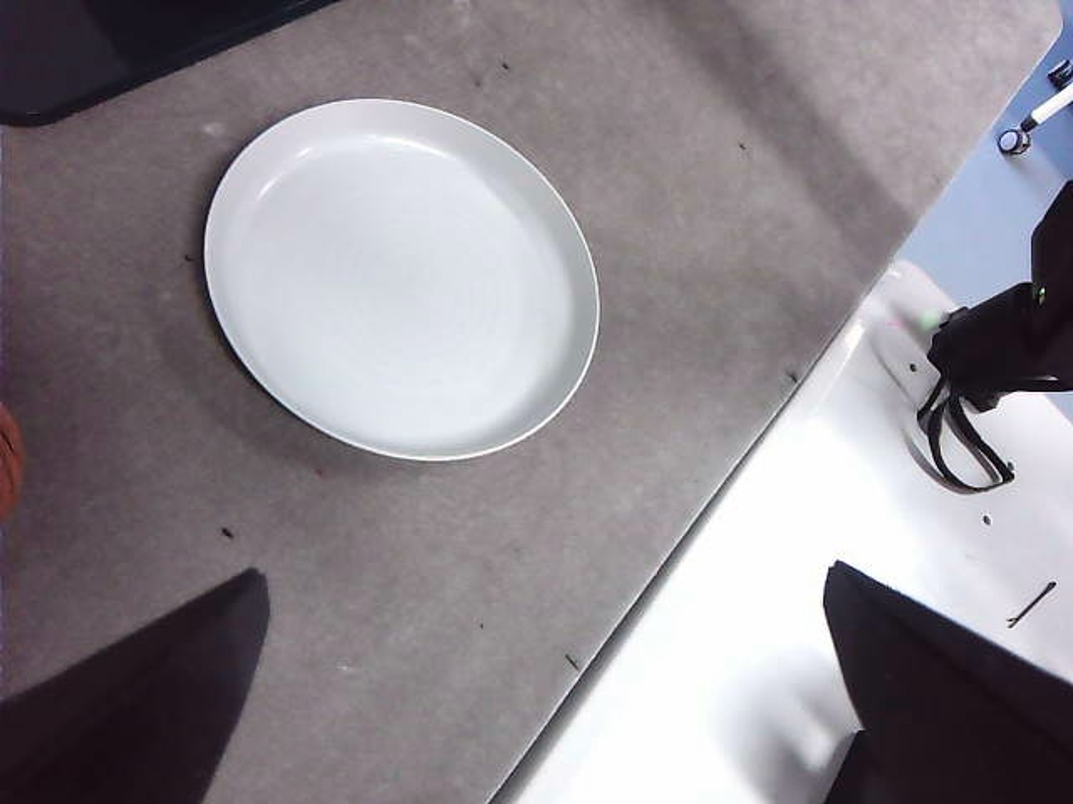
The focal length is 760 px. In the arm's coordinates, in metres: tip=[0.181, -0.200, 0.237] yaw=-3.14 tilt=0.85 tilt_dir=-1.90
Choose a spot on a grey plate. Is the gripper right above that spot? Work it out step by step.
Grey plate: at (403, 277)
Going straight down, the gripper lands at: (365, 690)
Offset right in the picture ~ -0.003 m
Offset up in the picture ~ 0.188 m
Picture right, in the arm's axes = (cos(yaw), sin(yaw)) = (cos(-3.14), sin(-3.14)) = (-1.000, -0.002)
Picture up, in the arm's axes = (-sin(yaw), cos(yaw)) = (0.002, -1.000)
Move = offset right * picture right + offset up * picture up = -0.003 * (-1.000, -0.002) + 0.188 * (0.002, -1.000) = (0.003, -0.188) m
Target = tip + move = (0.181, -0.200) + (0.003, -0.188) = (0.184, -0.388) m
Length of the move = sqrt(0.003**2 + (-0.188)**2) = 0.188 m
Lined up (within 0.02 m)? 0.188 >= 0.02, so no
